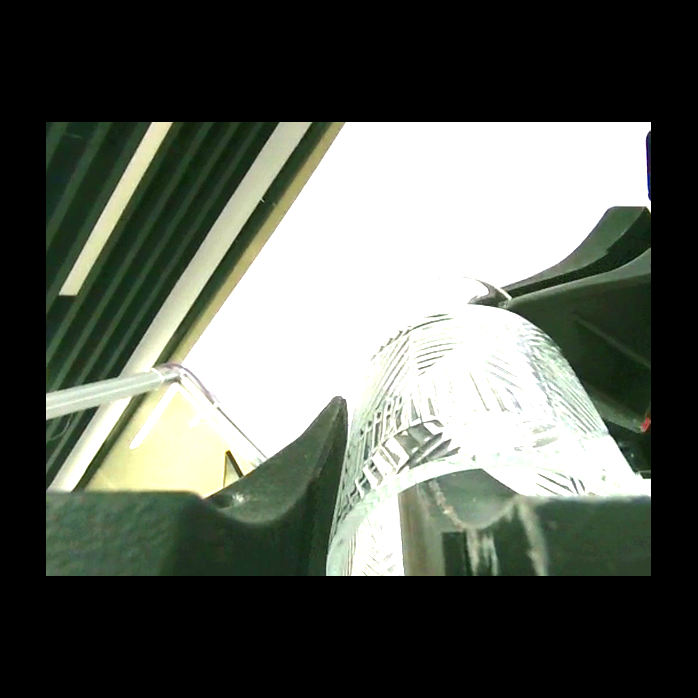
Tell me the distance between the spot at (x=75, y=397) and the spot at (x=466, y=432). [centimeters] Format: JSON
{"estimate_cm": 91.6}
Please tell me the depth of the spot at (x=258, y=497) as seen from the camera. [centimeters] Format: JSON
{"estimate_cm": 7.5}
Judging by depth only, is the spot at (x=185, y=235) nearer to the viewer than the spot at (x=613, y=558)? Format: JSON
{"estimate": false}
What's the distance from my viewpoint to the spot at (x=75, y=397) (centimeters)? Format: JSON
{"estimate_cm": 86.5}
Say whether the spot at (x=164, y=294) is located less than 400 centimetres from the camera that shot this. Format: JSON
{"estimate": true}
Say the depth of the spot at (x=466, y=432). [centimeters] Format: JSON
{"estimate_cm": 9.2}
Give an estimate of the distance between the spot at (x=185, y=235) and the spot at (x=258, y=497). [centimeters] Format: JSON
{"estimate_cm": 280.2}
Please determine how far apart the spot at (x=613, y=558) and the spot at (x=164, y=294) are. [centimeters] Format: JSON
{"estimate_cm": 309.2}
